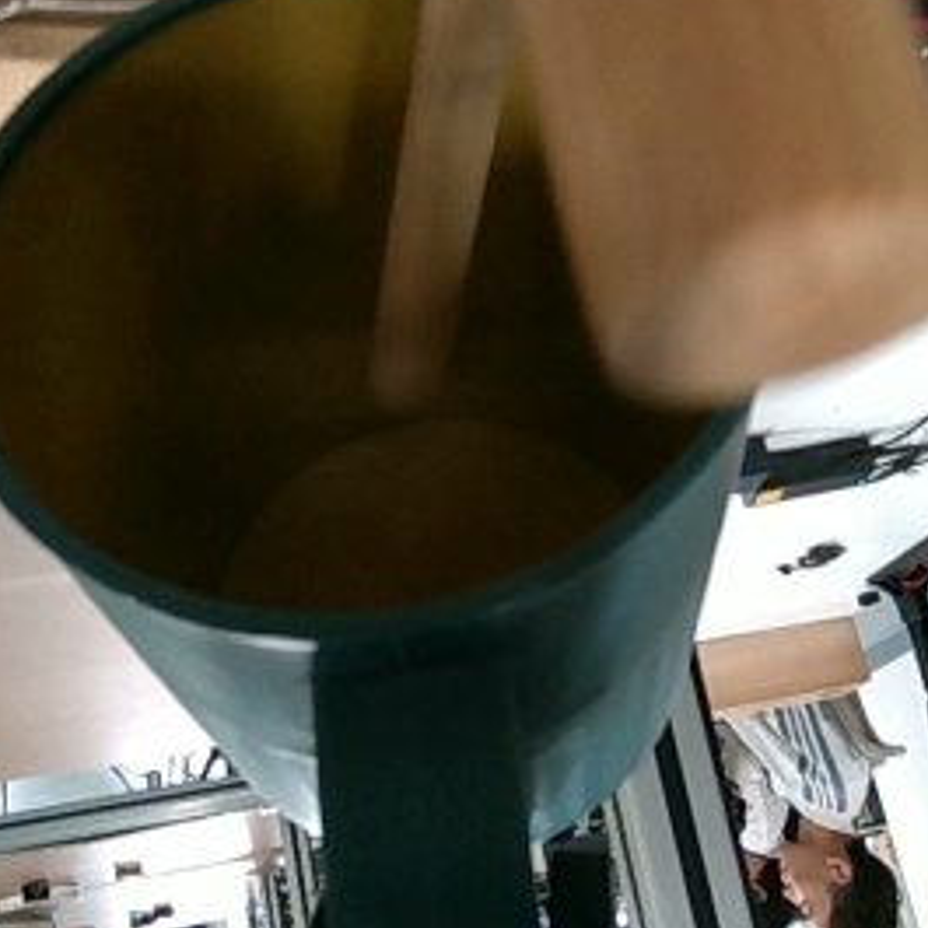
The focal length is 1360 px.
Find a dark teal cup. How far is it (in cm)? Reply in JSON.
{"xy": [421, 618], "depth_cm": 11.2}
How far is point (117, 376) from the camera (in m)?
0.158
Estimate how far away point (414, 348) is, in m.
0.186
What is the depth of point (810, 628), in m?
1.874
